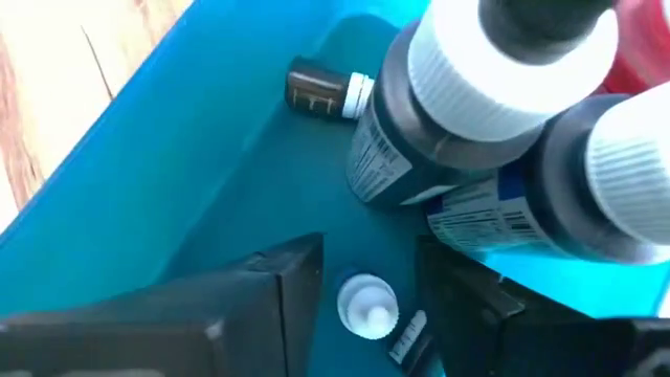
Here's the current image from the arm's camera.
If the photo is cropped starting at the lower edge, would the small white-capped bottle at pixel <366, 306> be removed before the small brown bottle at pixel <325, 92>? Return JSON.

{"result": "yes"}

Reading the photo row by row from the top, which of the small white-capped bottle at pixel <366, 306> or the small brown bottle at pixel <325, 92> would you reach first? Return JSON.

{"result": "the small brown bottle"}

